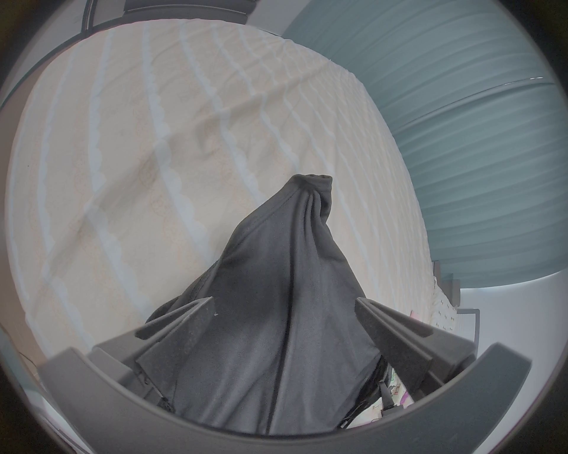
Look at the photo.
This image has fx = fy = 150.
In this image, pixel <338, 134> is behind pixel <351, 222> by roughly 0.041 m.
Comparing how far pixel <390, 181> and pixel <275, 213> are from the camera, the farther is pixel <390, 181>.
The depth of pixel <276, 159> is 0.192 m.
